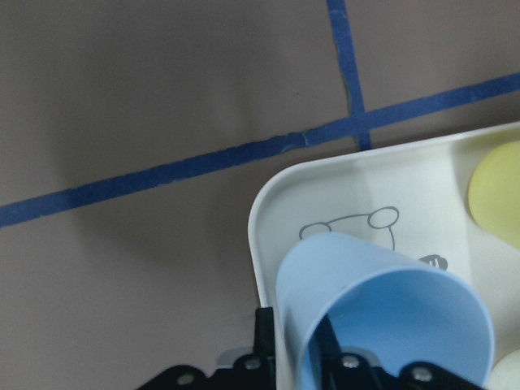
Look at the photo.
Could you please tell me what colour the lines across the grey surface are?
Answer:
The lines are dark blue.
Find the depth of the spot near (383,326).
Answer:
~18.6 centimetres
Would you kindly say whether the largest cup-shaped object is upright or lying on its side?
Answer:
It is tipped over on its side.
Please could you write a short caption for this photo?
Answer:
Gripper above a cup in a white tray
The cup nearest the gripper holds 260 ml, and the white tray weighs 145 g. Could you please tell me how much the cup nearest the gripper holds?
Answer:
260 ml
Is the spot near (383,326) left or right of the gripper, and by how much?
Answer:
4.7 centimetres to the right
